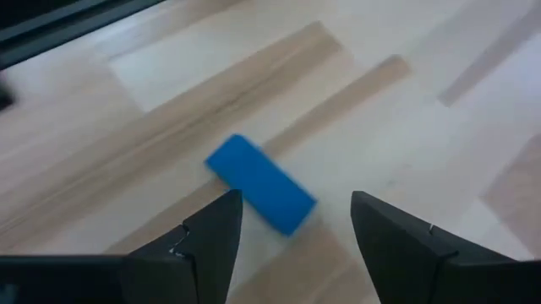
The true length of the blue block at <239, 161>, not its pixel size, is 5.0 cm.
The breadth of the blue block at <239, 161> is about 2.0 cm.
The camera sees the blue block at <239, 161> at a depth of 12.6 cm.
